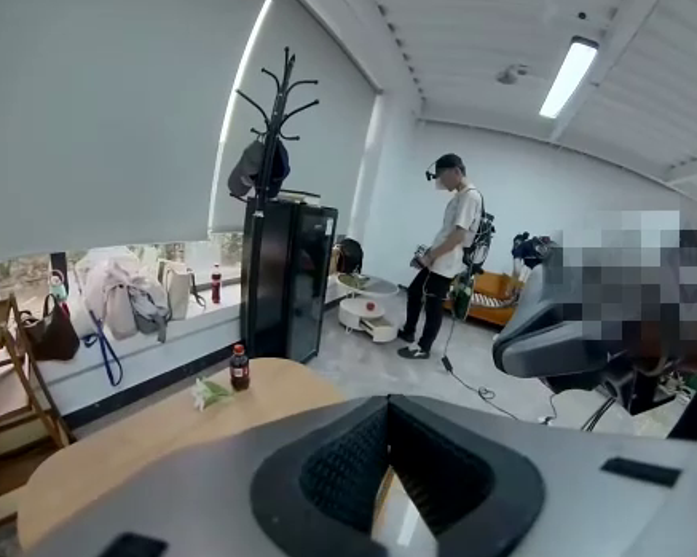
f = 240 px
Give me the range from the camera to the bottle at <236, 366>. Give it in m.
Roughly 0.708 m from the viewpoint.
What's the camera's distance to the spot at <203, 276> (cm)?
156.4 cm or so.
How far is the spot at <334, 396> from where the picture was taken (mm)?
Its depth is about 807 mm.
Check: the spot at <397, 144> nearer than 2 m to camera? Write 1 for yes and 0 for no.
0
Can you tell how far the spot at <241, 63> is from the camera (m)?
Around 1.104 m.
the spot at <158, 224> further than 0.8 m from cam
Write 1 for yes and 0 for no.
1
